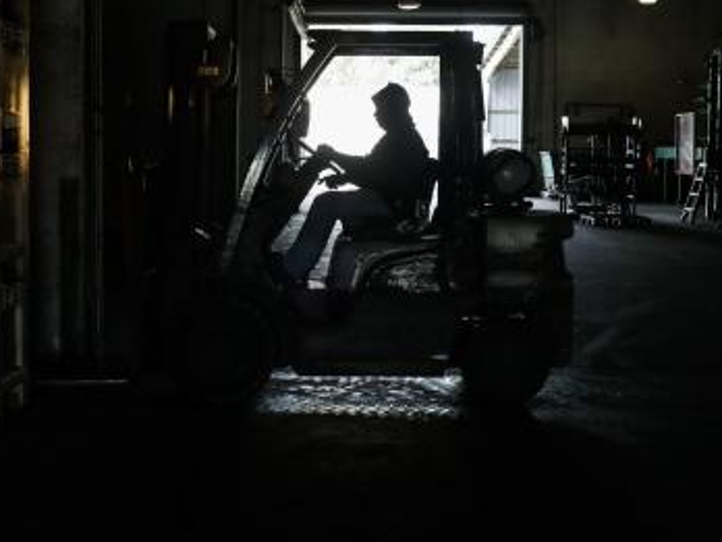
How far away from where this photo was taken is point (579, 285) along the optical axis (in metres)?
12.5

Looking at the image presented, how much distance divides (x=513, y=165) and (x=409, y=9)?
77.2ft

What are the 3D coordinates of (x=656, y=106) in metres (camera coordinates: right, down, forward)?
(7.66, -4.25, 30.47)

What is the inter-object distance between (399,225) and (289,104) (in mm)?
1008

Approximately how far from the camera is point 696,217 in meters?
24.3

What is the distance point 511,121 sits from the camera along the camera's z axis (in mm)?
33828

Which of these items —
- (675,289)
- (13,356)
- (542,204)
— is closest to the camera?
(13,356)

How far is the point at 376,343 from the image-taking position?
6.94 meters

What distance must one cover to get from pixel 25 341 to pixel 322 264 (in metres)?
6.65

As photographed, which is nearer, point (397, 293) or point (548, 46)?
point (397, 293)

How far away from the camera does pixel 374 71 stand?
2007 inches

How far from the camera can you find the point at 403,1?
27.6 meters

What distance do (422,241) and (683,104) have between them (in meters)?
25.4

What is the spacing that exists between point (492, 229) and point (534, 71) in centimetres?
2441

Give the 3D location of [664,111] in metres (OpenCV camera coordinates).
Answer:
(7.87, -4.14, 30.48)

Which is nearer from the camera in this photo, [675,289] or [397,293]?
[397,293]

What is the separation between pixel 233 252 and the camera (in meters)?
6.77

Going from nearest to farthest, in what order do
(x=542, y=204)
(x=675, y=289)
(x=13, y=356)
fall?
(x=13, y=356) → (x=675, y=289) → (x=542, y=204)

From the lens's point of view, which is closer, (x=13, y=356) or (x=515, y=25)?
(x=13, y=356)

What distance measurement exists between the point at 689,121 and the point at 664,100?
4877 millimetres

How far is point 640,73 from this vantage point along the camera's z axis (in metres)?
30.4

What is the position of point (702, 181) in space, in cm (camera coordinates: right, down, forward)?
(665, -174, 2301)

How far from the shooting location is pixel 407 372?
263 inches
